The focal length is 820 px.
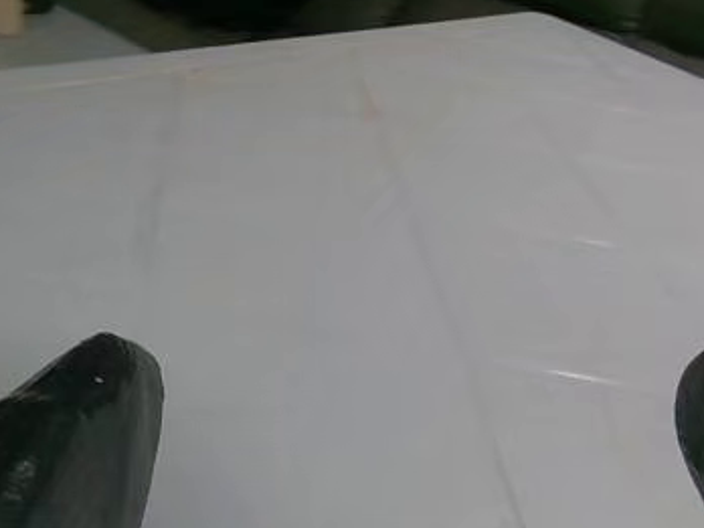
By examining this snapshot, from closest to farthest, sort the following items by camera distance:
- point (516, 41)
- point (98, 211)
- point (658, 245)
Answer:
point (98, 211) → point (658, 245) → point (516, 41)

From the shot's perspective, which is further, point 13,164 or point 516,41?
point 516,41

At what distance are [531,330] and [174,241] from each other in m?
0.132

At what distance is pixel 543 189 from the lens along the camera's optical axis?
423 mm

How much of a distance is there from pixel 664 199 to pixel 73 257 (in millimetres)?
318

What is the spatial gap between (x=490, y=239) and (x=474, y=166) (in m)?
0.082

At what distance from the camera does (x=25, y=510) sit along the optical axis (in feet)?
0.206

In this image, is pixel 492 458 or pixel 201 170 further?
pixel 201 170

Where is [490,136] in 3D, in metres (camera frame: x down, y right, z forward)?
(-0.072, 0.079, 0.477)

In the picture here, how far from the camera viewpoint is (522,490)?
0.222 metres

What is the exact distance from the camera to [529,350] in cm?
28.5

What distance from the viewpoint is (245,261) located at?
0.297 metres

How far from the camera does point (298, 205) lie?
1.137 ft

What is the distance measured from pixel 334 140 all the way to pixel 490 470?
23.2 cm

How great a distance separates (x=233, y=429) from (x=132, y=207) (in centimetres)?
12.5

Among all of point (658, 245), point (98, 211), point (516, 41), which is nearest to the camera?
point (98, 211)

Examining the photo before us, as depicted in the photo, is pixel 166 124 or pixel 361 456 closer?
pixel 361 456

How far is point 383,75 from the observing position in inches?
20.99

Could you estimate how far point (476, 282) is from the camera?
1.054 ft

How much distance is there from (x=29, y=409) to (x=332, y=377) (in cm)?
17.9

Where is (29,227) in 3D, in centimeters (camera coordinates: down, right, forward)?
(-1.2, -11.1, 28.7)

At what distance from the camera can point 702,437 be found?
0.097 meters

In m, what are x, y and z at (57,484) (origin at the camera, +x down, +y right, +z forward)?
(0.018, -0.024, 0.067)
